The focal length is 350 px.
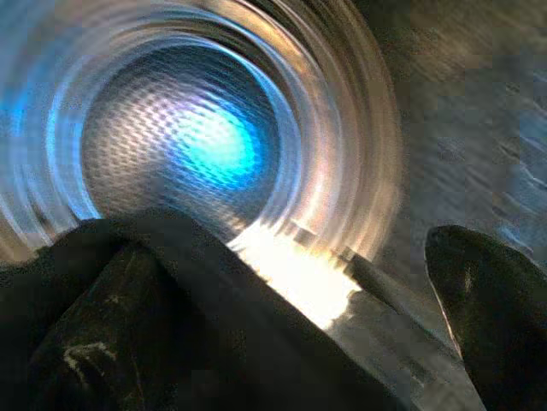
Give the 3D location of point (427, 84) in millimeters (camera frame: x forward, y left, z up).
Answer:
(428, -186, 148)

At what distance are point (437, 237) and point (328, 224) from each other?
44.7 cm

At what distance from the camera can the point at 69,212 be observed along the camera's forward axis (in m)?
0.458

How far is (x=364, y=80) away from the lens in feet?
1.567

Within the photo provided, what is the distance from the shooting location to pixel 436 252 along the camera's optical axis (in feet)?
0.302

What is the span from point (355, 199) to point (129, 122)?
0.343 metres

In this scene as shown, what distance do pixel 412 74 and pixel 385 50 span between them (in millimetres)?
52

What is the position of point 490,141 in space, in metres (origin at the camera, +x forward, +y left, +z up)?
(0.375, -0.231, 0.068)

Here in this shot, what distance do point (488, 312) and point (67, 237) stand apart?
0.320ft

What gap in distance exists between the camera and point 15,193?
41.8 cm

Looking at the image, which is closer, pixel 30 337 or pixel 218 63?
pixel 30 337

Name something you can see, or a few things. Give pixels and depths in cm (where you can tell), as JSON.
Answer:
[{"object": "perforated drum", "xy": [180, 137], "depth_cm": 50.8}, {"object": "black garment", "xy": [197, 342]}]

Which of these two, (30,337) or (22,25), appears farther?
(22,25)

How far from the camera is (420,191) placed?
45.6 cm

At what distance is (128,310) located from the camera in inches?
2.46

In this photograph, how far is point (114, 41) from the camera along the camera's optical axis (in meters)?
0.440

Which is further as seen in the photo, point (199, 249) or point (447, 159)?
point (447, 159)

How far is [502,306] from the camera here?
0.069 meters
